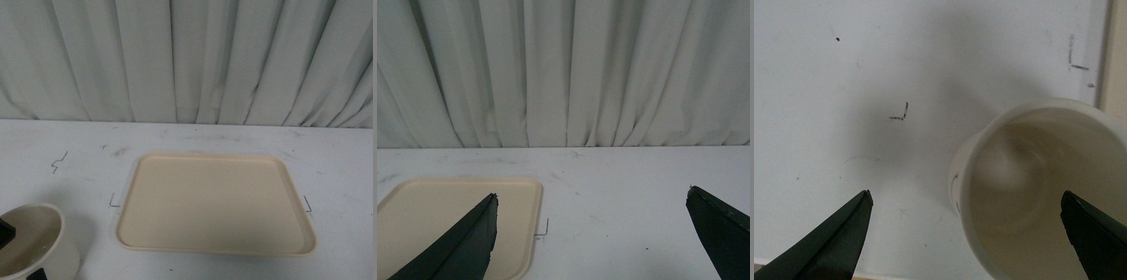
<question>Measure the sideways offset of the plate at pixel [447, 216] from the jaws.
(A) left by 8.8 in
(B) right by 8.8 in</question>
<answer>(A) left by 8.8 in</answer>
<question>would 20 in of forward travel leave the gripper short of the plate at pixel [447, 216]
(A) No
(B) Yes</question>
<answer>(A) No</answer>
